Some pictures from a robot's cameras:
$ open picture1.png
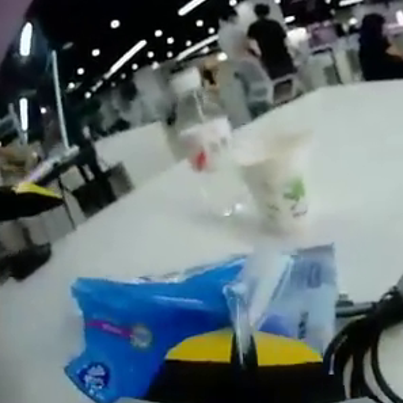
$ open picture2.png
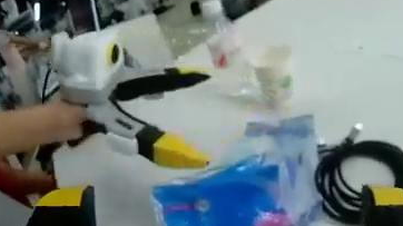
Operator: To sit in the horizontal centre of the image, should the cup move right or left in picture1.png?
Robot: left
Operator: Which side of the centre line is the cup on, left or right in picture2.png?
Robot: right
